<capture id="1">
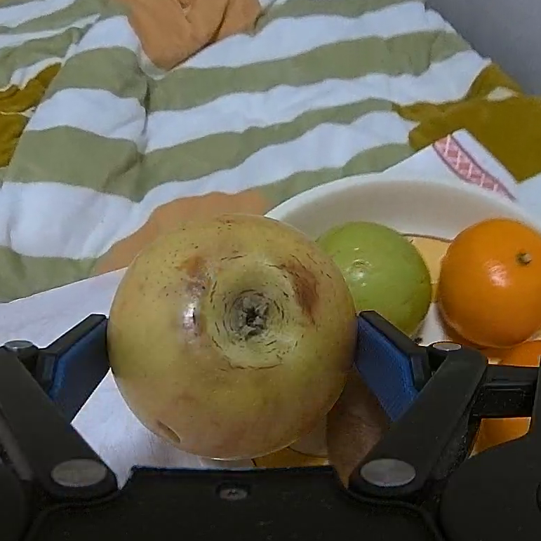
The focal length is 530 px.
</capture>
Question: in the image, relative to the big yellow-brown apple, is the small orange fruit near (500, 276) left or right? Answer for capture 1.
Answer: Right.

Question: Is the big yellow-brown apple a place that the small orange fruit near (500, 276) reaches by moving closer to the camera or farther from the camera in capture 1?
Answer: Closer.

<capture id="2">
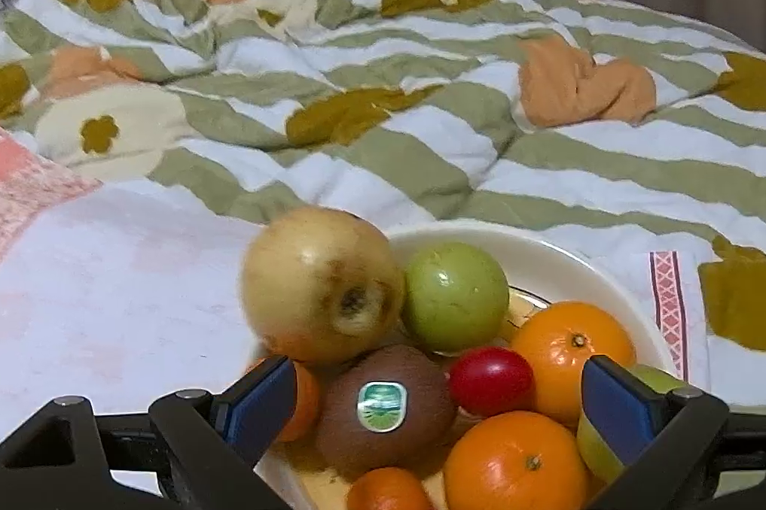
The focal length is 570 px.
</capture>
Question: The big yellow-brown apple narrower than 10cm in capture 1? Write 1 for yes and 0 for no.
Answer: 1

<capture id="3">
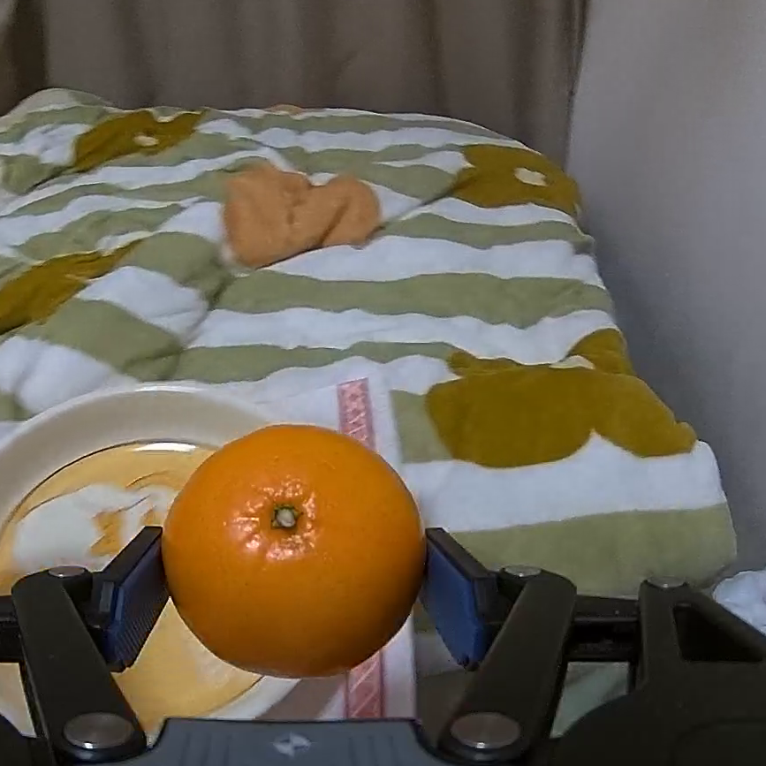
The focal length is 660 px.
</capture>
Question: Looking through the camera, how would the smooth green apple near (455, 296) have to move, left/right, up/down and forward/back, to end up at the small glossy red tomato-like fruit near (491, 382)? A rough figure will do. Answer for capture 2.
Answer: Right 1cm, down 3cm, back 3cm.

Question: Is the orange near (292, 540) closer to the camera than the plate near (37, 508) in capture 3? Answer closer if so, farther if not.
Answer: Closer.

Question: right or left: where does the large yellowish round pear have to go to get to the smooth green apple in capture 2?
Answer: Right.

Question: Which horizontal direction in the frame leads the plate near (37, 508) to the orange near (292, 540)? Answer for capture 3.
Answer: Right.

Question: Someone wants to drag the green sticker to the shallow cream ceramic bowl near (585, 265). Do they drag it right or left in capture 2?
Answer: Right.

